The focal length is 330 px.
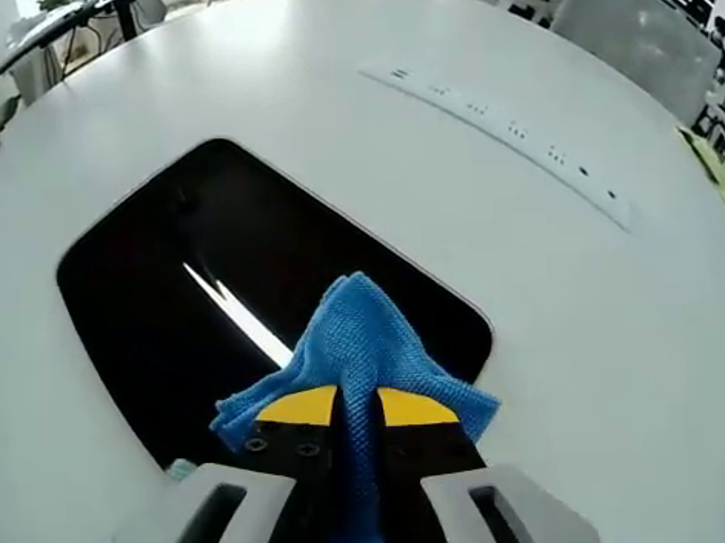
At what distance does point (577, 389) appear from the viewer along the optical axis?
0.151 metres

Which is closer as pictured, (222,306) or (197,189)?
(222,306)

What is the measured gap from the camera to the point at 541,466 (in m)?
0.130

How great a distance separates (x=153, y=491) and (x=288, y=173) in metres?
0.210

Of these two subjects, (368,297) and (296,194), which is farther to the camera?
(296,194)

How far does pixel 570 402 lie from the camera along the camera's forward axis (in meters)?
0.148

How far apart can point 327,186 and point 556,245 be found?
0.541ft

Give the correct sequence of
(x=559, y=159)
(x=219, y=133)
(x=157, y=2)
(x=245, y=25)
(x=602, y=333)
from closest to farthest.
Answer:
(x=602, y=333), (x=219, y=133), (x=559, y=159), (x=245, y=25), (x=157, y=2)

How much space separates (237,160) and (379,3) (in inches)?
20.18

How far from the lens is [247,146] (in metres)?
0.219

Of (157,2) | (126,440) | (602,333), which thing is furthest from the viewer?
(157,2)

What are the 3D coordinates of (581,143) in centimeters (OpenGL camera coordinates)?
(24.2, 13.2, -27.6)

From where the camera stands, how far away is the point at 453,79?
0.995ft

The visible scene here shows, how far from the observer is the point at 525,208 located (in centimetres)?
21.5

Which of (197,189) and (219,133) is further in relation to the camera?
(219,133)

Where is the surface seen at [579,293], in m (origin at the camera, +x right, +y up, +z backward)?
(0.146, -0.017, -0.183)

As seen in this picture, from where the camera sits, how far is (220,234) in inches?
6.87

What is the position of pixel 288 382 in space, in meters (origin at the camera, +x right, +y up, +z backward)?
(-0.029, -0.046, -0.125)

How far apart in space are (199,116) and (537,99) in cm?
37.6

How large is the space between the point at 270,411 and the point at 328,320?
0.155 ft

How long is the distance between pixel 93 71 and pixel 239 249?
1.620 feet

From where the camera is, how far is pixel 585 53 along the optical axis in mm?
530

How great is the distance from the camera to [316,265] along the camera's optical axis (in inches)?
6.70
